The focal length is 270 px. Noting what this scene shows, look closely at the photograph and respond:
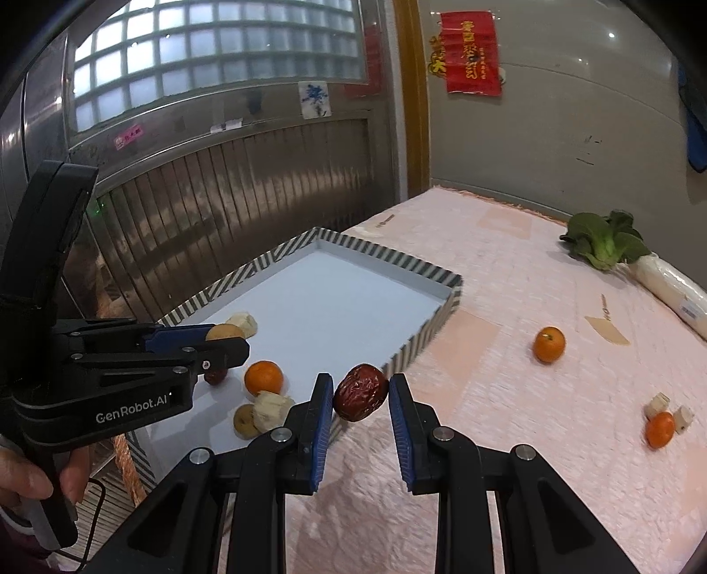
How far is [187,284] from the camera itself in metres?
0.402

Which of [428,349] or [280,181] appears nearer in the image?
[428,349]

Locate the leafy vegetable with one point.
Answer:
[603, 243]

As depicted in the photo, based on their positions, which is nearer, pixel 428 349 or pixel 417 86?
pixel 428 349

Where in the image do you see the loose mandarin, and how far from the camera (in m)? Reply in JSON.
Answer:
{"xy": [549, 345], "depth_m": 0.197}

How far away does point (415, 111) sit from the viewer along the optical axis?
0.601 m

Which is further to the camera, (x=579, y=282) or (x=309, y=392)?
(x=579, y=282)

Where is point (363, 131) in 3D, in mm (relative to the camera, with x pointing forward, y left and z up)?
(559, -20, 445)

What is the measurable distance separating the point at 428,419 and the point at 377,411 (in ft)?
0.371

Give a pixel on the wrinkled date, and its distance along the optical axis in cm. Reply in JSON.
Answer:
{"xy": [360, 393], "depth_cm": 11.5}

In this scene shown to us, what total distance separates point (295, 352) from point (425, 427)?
0.595ft

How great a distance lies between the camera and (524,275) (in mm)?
316

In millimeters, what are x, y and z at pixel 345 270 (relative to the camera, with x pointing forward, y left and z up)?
(346, 12, 55)

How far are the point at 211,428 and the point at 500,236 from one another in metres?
0.484

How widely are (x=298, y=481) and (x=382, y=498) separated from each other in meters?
0.113

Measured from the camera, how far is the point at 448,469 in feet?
0.214

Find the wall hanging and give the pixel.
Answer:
(471, 51)

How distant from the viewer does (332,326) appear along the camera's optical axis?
10.69 inches

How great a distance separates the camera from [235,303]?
1.036 feet

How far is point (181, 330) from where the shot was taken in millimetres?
154

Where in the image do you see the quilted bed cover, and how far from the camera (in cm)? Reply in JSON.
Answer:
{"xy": [530, 398], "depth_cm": 18.6}

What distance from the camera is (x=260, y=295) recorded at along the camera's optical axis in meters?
0.323
